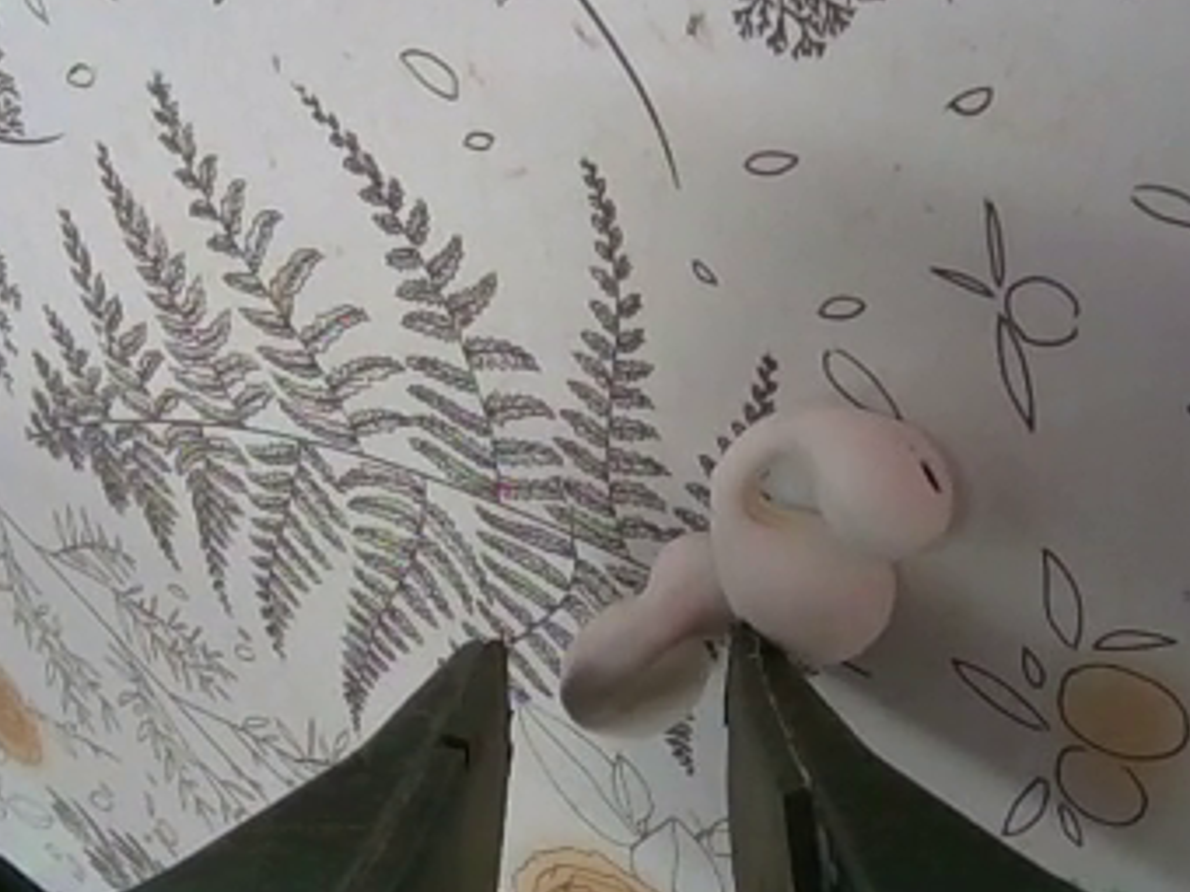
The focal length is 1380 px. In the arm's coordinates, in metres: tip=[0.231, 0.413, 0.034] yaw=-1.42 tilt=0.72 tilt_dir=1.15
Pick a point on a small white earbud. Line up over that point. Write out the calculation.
Small white earbud: at (824, 536)
Spot straight below the gripper: (648, 650)
Gap right in the picture ≈ 0.018 m
Gap up in the picture ≈ 0.018 m
Picture right, in the arm's axes = (cos(yaw), sin(yaw)) = (cos(-1.42), sin(-1.42)) = (0.150, -0.989)
Picture up, in the arm's axes = (-sin(yaw), cos(yaw)) = (0.989, 0.150)
Move = gap right × picture right + gap up × picture up = 0.018 × (0.150, -0.989) + 0.018 × (0.989, 0.150) = (0.021, -0.015) m
Goal = tip + move = (0.231, 0.413) + (0.021, -0.015) = (0.252, 0.398) m
Distance to move = √(0.021² + (-0.015)²) = 0.026 m
Lined up already (within 0.02 m)? 0.026 ≥ 0.02, so no
